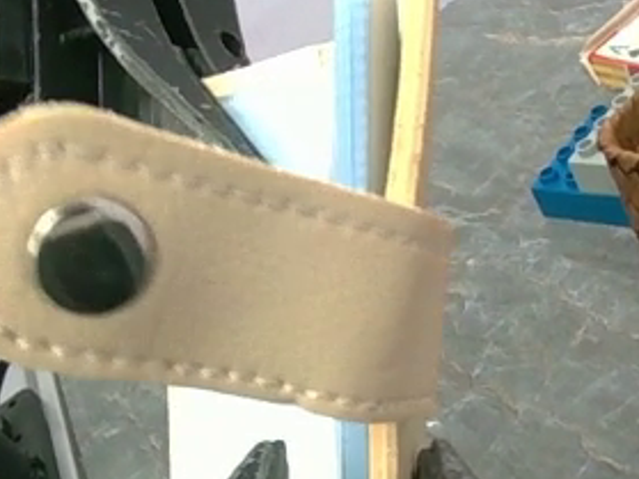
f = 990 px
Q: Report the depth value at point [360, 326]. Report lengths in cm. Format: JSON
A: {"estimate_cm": 9.9}
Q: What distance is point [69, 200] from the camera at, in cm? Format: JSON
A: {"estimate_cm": 8.4}
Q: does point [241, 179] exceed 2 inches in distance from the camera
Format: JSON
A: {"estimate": true}
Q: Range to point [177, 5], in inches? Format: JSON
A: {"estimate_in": 9.9}
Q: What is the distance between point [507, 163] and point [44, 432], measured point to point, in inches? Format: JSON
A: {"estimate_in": 11.9}
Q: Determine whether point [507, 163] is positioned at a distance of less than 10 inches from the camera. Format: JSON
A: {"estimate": false}
